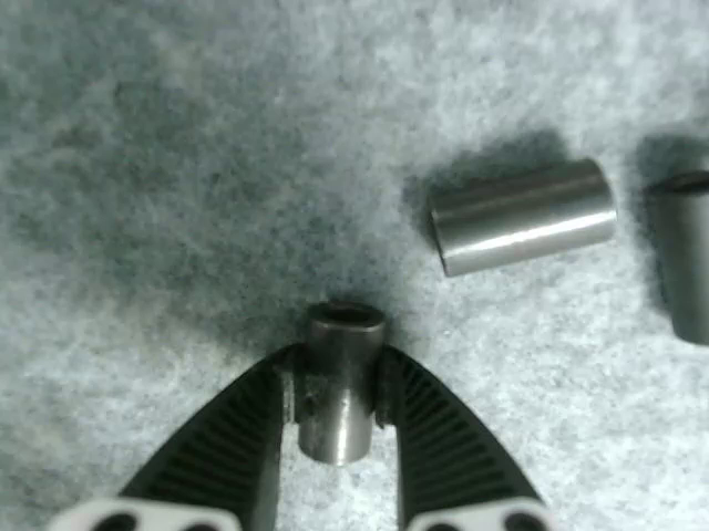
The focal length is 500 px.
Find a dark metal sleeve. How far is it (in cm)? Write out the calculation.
Location: (495, 224)
Edges: (437, 236), (611, 195)
Apparent span = √((611 - 437)² + (236 - 195)²) = 179 px
Physical span ≈ 3.3 cm
Distance = focal length × physical span / apparent span = 500 × 3.3 / 179 = 9.2 cm
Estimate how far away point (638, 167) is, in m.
0.105
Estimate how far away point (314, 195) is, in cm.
10.8
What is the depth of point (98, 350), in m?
0.120
